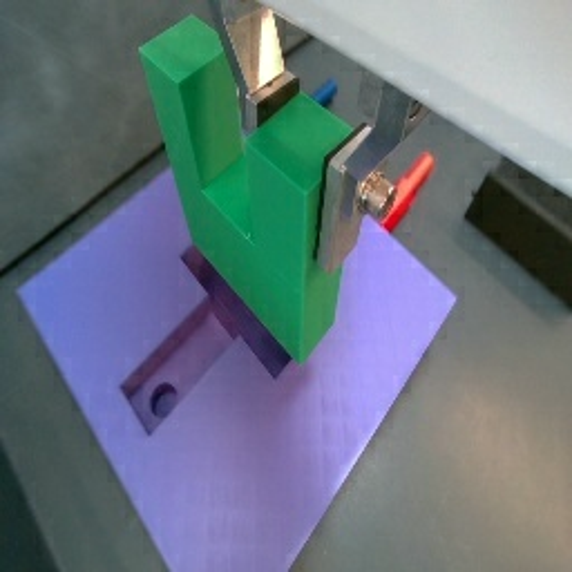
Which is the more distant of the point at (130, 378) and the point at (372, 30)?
point at (130, 378)
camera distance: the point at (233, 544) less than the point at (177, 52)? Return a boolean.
false
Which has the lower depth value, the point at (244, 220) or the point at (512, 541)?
point at (244, 220)
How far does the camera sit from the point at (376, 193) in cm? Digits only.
10.9
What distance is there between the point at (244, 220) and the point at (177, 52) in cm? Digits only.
6.2
